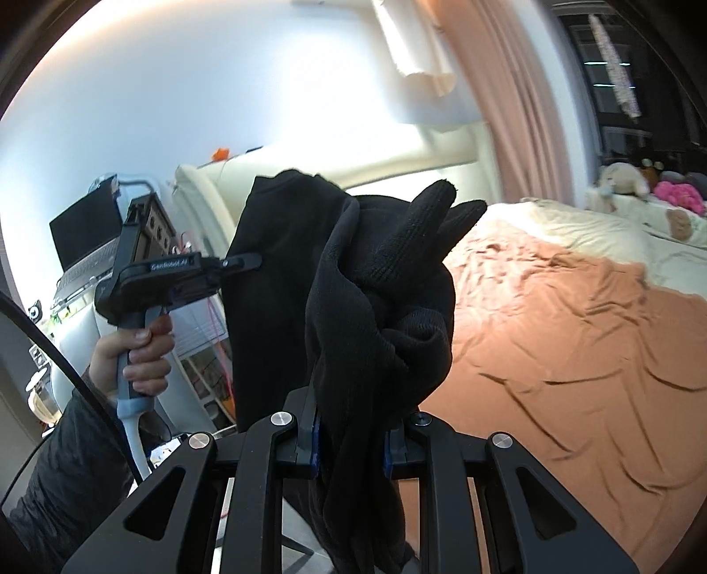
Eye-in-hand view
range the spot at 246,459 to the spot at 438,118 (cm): 131.5
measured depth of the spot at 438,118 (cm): 98.7
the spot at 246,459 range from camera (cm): 5.7
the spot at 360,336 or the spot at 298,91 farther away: spot at 298,91
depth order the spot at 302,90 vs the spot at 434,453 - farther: spot at 302,90
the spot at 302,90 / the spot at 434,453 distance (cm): 103.1
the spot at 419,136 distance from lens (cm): 89.0
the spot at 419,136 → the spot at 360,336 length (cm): 105.6
